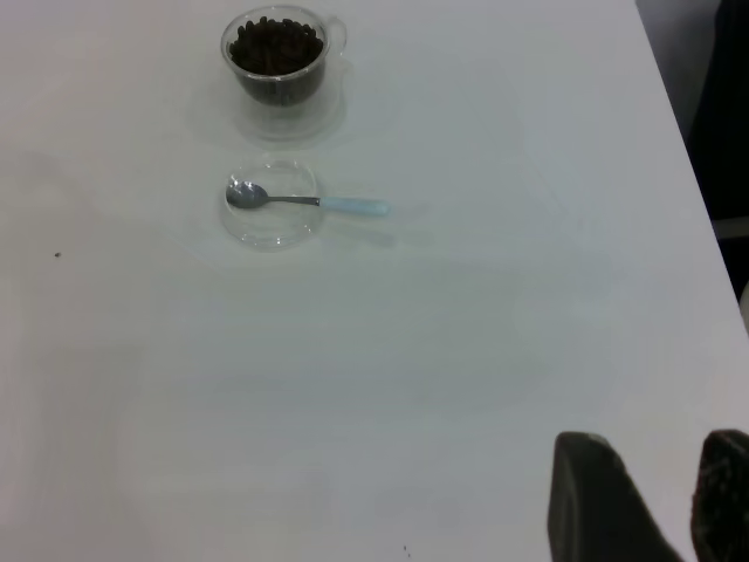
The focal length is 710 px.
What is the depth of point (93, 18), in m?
0.709
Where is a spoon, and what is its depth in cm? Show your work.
Location: (242, 193)
Edges: (226, 193), (389, 206)
Apparent size = sqrt((389 - 226)^2 + (206 - 193)^2) = 164 px
Real size ≈ 13.3 cm
Depth = focal length * real size / apparent size = 710 * 13.3 / 164 = 57.6 cm
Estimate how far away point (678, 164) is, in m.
0.590
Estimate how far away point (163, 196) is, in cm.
59.1
